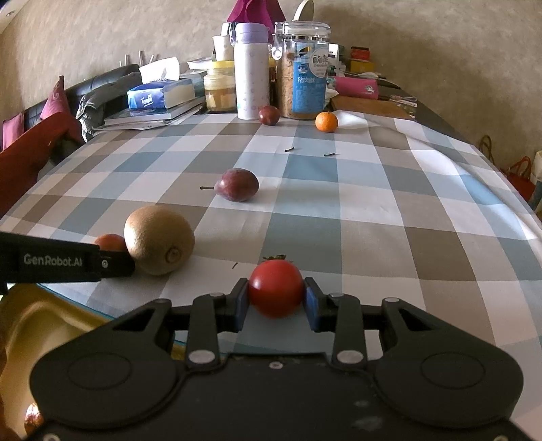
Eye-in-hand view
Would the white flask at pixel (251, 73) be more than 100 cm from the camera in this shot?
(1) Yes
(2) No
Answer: 2
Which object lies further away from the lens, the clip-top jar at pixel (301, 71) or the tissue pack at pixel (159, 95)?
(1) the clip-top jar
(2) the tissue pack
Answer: 2
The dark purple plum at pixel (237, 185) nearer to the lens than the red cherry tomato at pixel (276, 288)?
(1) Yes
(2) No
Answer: 2
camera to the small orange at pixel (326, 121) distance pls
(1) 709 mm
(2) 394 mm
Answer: 2
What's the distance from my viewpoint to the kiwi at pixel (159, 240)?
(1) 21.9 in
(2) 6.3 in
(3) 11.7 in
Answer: 2
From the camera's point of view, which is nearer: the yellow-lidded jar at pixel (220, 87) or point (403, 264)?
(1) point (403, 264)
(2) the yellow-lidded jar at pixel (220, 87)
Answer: 1
